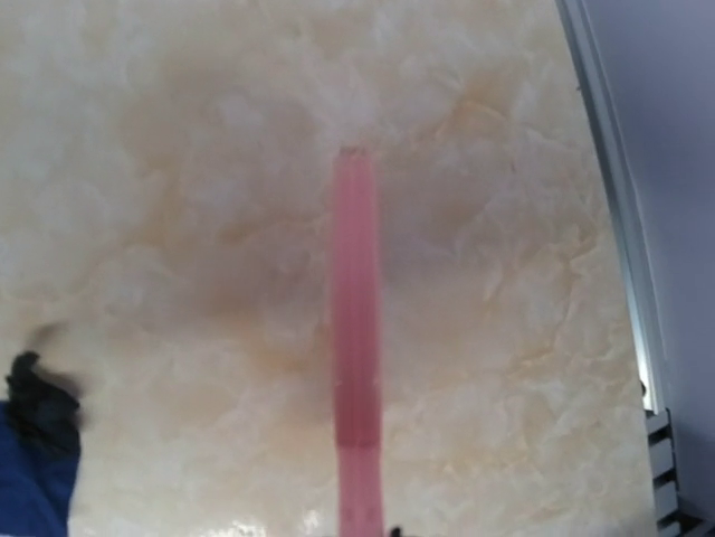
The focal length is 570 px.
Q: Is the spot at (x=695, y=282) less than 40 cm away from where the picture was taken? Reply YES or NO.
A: YES
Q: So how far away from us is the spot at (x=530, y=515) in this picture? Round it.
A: I'd estimate 27 cm.
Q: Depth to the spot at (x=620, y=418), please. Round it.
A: Maybe 29 cm.
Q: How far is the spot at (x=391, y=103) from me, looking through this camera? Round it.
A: Maybe 26 cm.
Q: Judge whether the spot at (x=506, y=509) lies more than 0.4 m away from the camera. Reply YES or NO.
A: NO
